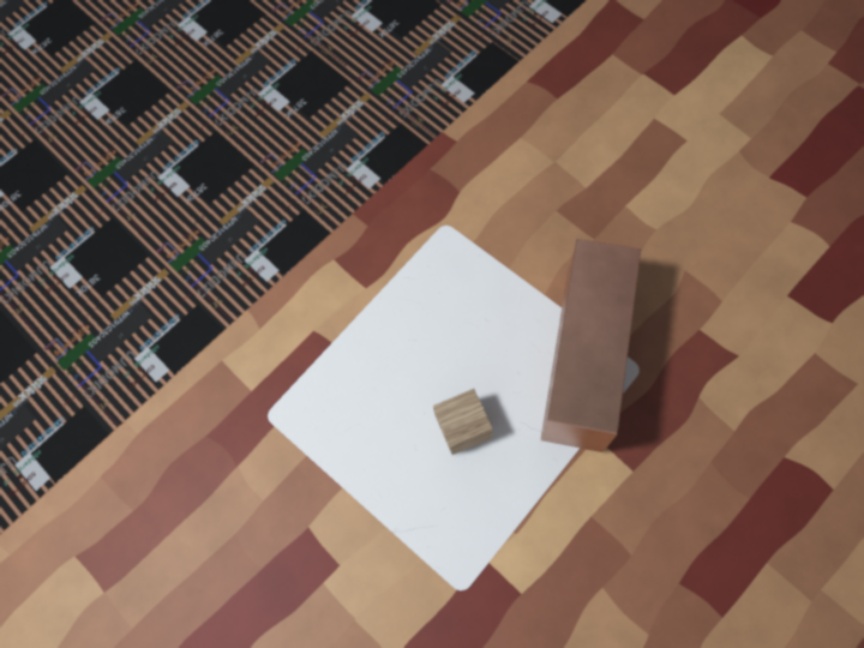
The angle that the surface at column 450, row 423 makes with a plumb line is 90 deg.
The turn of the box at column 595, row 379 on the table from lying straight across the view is 78 deg.
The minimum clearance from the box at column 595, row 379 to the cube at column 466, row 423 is 50 mm.
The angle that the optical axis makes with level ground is 69 deg.
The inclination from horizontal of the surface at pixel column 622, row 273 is 0 deg.
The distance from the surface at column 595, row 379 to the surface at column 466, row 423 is 134 mm.
